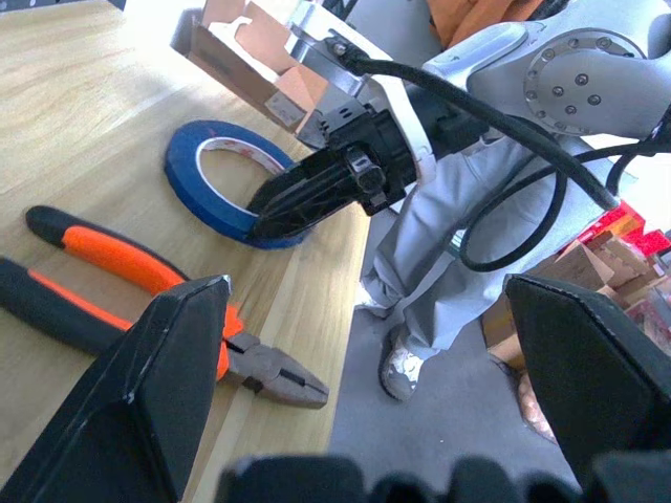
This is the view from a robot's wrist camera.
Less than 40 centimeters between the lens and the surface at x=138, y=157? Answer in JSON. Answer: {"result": true}
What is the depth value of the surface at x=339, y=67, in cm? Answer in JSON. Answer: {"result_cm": 20.2}
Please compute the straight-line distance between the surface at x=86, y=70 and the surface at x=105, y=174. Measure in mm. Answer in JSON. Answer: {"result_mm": 104}
